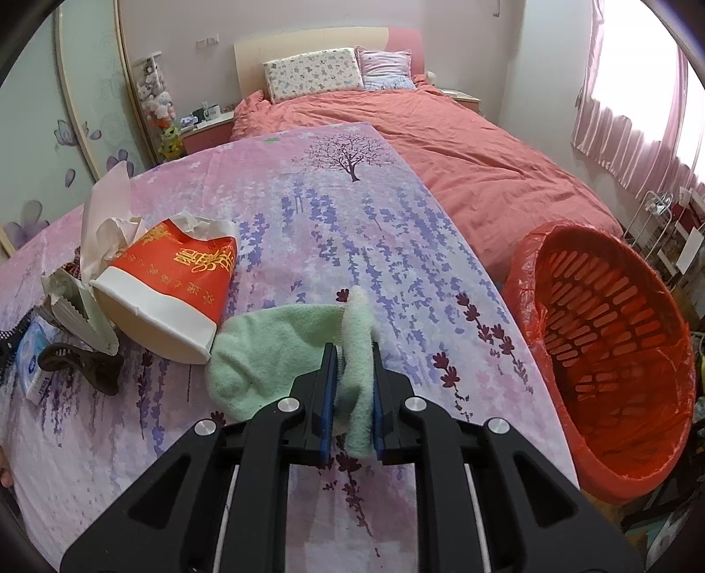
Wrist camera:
the spot at <350, 167> depth value: 0.254 m
more distant: the spot at <315, 162> or the spot at <397, 98>: the spot at <397, 98>
camera range to the spot at <471, 270>: 0.165 m
the spot at <484, 131> camera distance: 1.090 m
the spot at <511, 156> depth (from camera): 0.902 m
